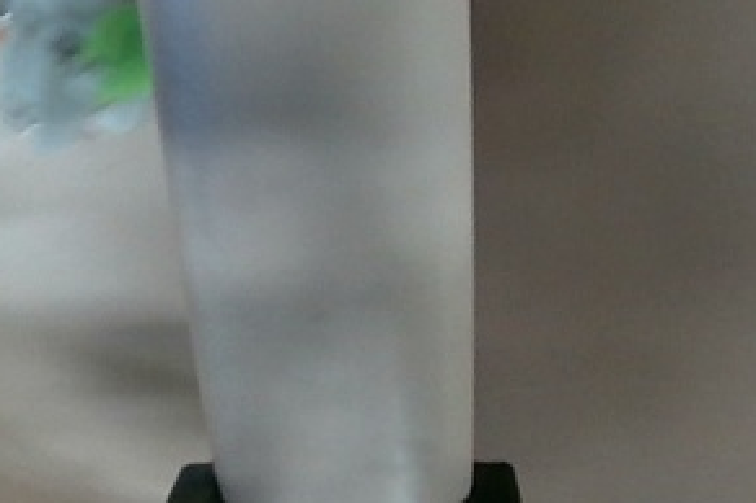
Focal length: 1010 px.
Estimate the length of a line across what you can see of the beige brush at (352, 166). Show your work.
Physical size ≈ 3.6 cm
Edges: (166, 176), (471, 160)
Apparent size = √((471 - 166)² + (176 - 160)²) = 305 px
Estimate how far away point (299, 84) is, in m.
0.11
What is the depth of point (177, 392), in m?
0.25
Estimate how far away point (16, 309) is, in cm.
26.1
